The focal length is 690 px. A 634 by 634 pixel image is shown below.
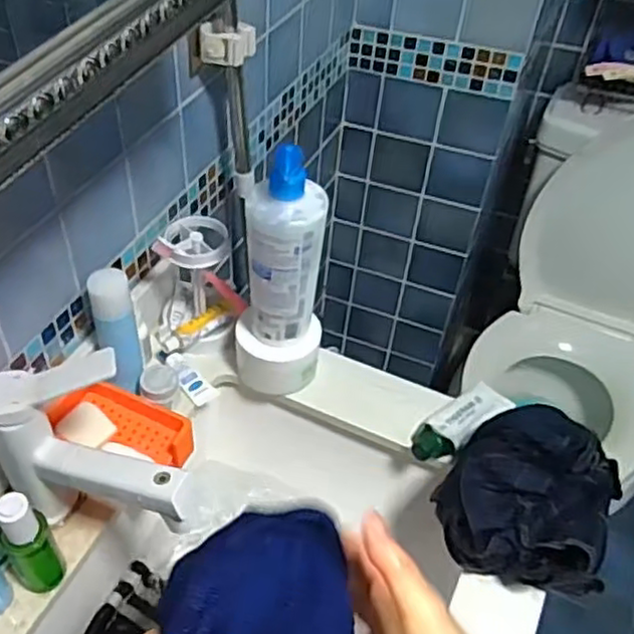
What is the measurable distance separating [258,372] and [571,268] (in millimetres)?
923

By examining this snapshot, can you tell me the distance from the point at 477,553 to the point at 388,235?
33.32 inches

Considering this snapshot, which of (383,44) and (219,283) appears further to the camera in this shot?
(383,44)

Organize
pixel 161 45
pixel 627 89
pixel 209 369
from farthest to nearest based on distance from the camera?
pixel 627 89 → pixel 209 369 → pixel 161 45

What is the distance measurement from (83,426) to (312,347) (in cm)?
24.5

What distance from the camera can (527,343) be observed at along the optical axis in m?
1.402

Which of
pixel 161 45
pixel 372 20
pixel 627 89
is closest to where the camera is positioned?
pixel 161 45

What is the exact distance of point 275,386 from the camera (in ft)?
2.398

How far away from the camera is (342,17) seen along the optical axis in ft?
3.513

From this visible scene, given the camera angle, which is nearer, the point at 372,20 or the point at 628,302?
the point at 372,20

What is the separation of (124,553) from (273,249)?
0.338 m

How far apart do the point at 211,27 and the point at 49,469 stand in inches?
18.31

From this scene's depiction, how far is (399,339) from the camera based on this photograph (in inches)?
59.50

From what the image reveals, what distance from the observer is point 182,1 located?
1.368 feet

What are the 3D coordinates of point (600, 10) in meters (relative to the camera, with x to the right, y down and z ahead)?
(0.511, -0.562, 1.396)

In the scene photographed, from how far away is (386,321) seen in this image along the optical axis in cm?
148.8

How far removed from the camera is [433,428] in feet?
2.314

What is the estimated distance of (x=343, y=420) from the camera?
718 millimetres

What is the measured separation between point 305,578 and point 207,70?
0.554 metres

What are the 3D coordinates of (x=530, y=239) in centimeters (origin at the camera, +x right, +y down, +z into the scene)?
(41.1, -15.0, 145.3)

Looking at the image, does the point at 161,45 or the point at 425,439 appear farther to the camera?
the point at 425,439

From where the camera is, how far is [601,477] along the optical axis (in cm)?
61.5

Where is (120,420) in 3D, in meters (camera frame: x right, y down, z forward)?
(-0.196, 0.103, 0.661)
